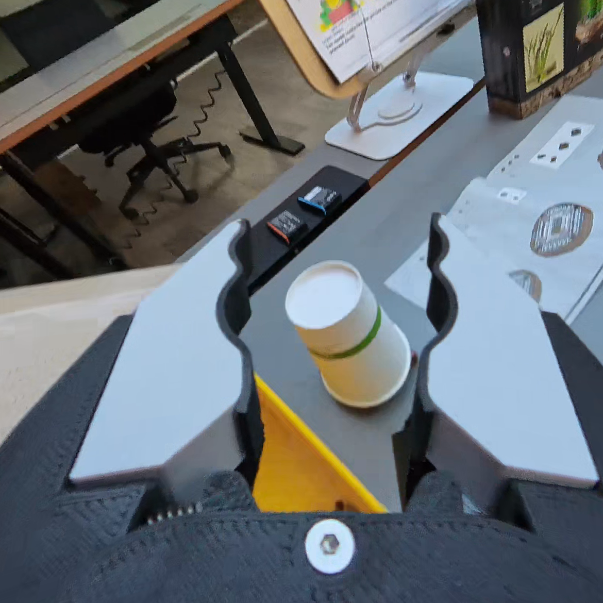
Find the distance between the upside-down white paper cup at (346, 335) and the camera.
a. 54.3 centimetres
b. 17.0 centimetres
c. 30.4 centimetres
c.
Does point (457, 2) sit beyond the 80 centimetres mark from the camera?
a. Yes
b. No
b.
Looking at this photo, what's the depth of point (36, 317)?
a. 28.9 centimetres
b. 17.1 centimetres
a.
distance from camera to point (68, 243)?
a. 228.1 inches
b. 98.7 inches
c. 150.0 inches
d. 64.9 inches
b.
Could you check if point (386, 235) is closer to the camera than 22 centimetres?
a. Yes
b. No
b.
